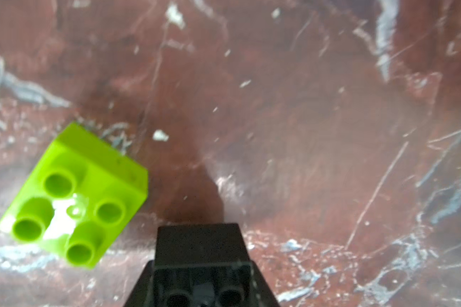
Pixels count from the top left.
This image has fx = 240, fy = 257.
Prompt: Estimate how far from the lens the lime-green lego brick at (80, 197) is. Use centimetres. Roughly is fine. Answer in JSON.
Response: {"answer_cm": 7}

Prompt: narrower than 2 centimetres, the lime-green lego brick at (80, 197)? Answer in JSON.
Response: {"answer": false}

